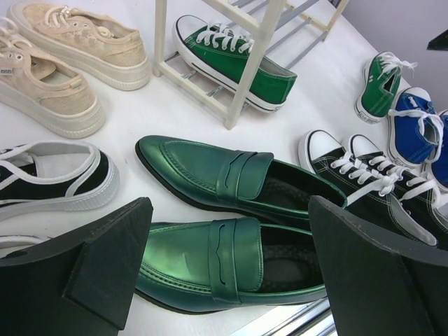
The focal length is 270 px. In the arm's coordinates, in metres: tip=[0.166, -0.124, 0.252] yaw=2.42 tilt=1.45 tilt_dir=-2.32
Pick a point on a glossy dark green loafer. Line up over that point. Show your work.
Glossy dark green loafer: pixel (204, 267)
Going straight down, the gripper lands at: (190, 275)
Error right in the image ≈ 0.015 m
Error up in the image ≈ 0.006 m
Image right, in the arm's axes = (cos(yaw), sin(yaw)) = (cos(2.42), sin(2.42)) = (-0.751, 0.661)
Image up, in the arm's axes = (-sin(yaw), cos(yaw)) = (-0.661, -0.751)
Move = error right × image right + error up × image up = 0.015 × (-0.751, 0.661) + 0.006 × (-0.661, -0.751) = (-0.015, 0.005) m
Target = tip + move = (0.166, -0.124) + (-0.015, 0.005) = (0.151, -0.119) m
Distance to move = √((-0.015)² + 0.005²) = 0.016 m
Lined up already (within 0.02 m)? 0.016 < 0.02, so yes
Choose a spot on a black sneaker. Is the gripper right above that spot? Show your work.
Black sneaker: pixel (372, 201)
Going straight down, the gripper lands at: (190, 275)
Error right in the image ≈ 0.265 m
Error up in the image ≈ 0.118 m
Image right, in the arm's axes = (cos(yaw), sin(yaw)) = (cos(2.42), sin(2.42)) = (-0.751, 0.661)
Image up, in the arm's axes = (-sin(yaw), cos(yaw)) = (-0.661, -0.751)
Move = error right × image right + error up × image up = 0.265 × (-0.751, 0.661) + 0.118 × (-0.661, -0.751) = (-0.277, 0.087) m
Target = tip + move = (0.166, -0.124) + (-0.277, 0.087) = (-0.111, -0.037) m
Distance to move = √((-0.277)² + 0.087²) = 0.290 m
Lined up (within 0.02 m)? 0.290 ≥ 0.02, so no
